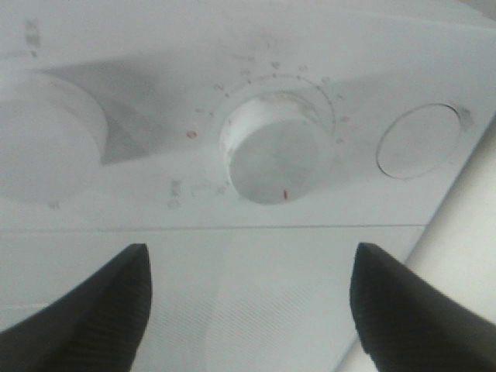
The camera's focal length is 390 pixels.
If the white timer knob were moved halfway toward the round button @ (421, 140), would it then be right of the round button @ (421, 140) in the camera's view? No
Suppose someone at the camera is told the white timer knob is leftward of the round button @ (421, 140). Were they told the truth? Yes
